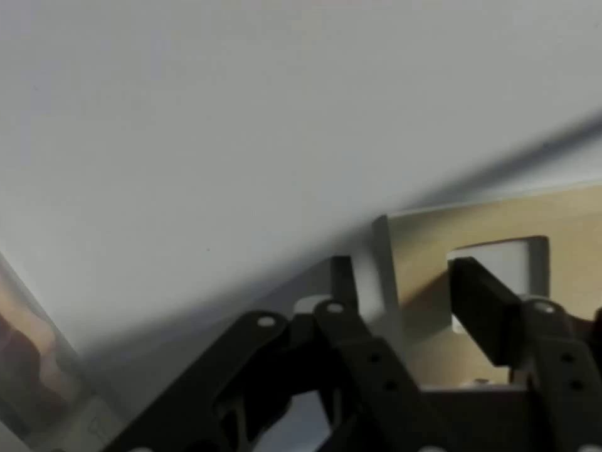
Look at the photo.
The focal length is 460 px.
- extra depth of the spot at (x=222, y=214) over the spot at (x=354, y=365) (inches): 2.7
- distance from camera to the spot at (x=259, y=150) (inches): 6.0
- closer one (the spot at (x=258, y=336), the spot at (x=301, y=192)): spot at (x=258, y=336)
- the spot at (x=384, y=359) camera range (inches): 3.8
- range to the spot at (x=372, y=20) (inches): 5.4
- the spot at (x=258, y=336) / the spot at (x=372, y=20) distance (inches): 3.8
